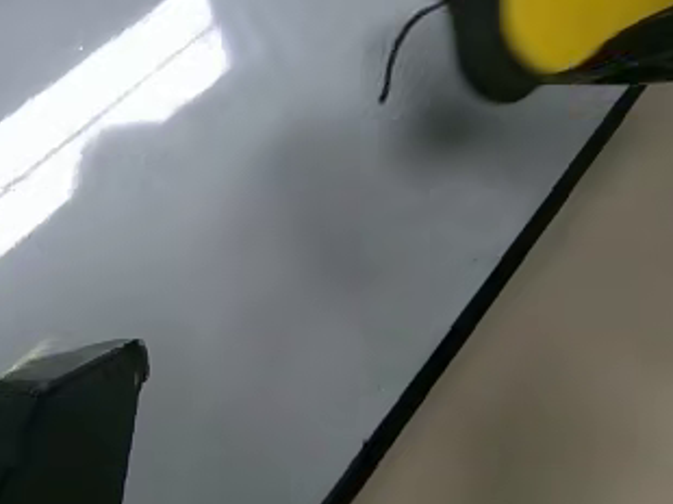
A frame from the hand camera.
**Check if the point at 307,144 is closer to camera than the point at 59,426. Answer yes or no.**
no

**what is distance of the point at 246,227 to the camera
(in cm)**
16.7 centimetres

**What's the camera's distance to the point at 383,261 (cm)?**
18.2 centimetres

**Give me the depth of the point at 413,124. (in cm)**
19.7 centimetres

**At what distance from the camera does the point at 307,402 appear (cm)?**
16.3 centimetres

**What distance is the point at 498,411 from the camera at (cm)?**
18.4 centimetres

